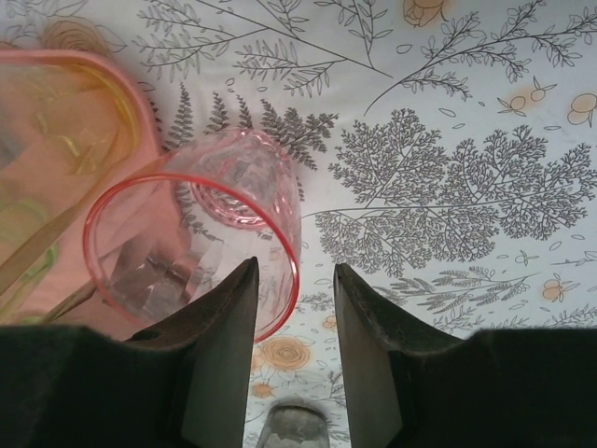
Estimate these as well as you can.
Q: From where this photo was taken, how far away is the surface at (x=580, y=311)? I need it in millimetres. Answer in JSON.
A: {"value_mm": 240}
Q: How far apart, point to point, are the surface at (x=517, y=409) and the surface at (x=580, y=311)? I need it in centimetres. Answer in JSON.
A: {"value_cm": 27.0}
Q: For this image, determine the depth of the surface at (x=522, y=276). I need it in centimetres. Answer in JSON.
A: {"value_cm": 23.1}
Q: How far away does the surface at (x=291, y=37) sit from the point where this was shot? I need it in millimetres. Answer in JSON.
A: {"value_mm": 175}
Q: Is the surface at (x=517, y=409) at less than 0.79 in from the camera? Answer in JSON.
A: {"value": false}
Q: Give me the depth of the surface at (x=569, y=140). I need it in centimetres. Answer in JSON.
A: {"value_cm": 18.5}
